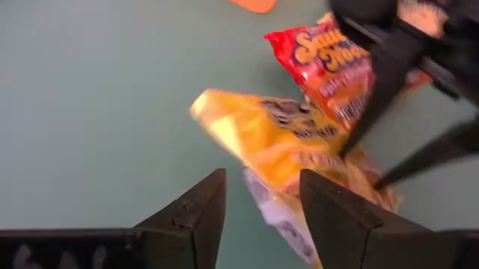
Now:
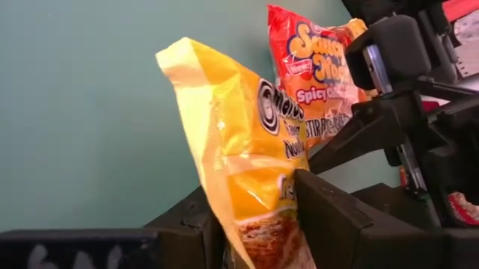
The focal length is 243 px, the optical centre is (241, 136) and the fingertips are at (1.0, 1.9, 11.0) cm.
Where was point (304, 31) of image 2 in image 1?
[303, 38]
